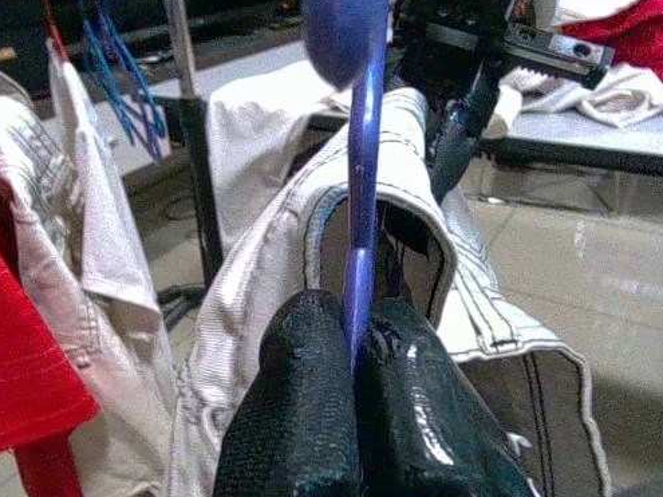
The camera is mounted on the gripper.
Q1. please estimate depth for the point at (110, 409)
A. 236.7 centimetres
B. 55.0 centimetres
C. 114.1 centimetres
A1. B

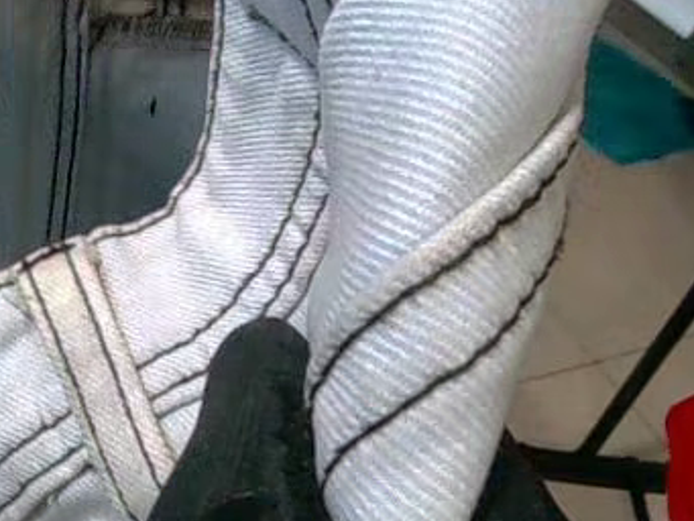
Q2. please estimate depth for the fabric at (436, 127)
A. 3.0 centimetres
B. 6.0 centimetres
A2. B

